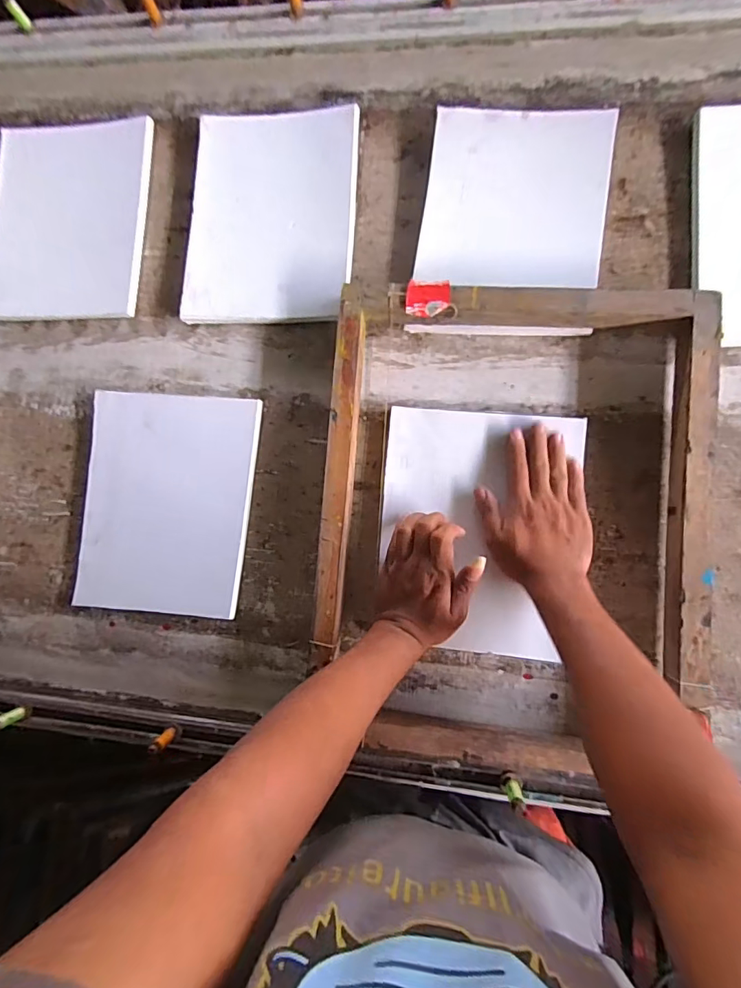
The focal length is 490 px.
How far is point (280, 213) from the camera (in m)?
0.599
